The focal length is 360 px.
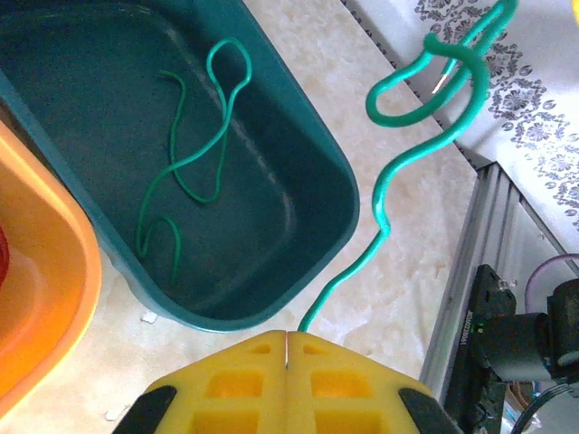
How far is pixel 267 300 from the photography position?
191 mm

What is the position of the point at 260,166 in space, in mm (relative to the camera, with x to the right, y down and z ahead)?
(-19, -43, 286)

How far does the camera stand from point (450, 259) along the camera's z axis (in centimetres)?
40.1

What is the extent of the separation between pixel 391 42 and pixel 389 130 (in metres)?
0.197

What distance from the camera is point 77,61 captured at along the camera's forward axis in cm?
23.0

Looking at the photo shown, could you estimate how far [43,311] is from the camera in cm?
17.4

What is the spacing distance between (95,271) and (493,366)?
359 millimetres

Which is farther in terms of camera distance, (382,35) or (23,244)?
(382,35)

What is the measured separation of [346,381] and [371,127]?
1.196ft

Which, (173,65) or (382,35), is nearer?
(173,65)

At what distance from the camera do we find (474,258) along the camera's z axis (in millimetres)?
427

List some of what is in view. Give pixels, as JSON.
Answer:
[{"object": "green cable", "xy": [380, 208]}]

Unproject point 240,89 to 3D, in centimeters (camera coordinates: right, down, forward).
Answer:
(-3.3, -10.0, 27.4)

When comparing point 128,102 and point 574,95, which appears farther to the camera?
point 574,95

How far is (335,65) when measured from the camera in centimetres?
39.9

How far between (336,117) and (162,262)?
9.35 inches

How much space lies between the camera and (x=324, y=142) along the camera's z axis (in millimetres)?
250

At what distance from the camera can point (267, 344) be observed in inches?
3.24
